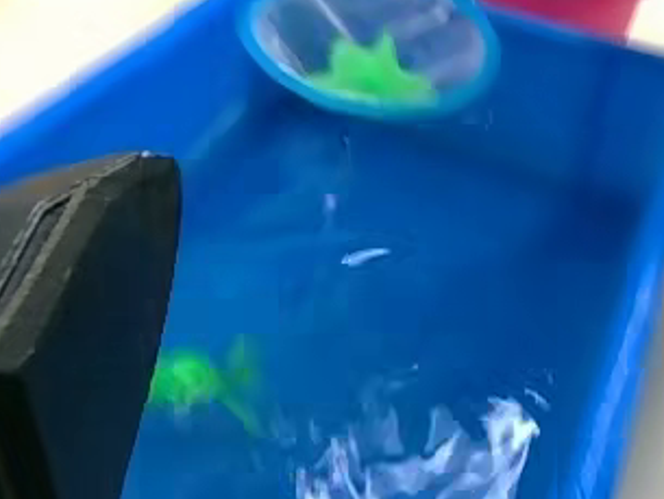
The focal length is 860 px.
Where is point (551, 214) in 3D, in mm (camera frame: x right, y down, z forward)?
(89, -14, 342)

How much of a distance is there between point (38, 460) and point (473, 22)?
0.27m

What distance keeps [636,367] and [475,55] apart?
141mm

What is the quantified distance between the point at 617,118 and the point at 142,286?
274 millimetres

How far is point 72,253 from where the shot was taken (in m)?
0.07

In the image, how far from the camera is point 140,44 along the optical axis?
0.989ft

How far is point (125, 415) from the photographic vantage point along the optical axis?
81mm

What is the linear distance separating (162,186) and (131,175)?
10 millimetres

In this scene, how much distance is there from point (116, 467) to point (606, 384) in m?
0.15

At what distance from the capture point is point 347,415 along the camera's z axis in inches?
10.38

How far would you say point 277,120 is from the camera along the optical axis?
38.4 centimetres

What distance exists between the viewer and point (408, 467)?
250 millimetres

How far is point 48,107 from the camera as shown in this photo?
27.4 cm

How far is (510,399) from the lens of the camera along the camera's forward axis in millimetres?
269

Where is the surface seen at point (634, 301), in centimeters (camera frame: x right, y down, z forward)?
(8.0, 1.4, 22.1)

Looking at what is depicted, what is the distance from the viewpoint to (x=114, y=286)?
76 millimetres

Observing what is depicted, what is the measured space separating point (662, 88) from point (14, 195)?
27.8 centimetres

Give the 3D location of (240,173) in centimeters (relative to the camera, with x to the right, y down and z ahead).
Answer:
(-3.7, -3.2, 35.8)
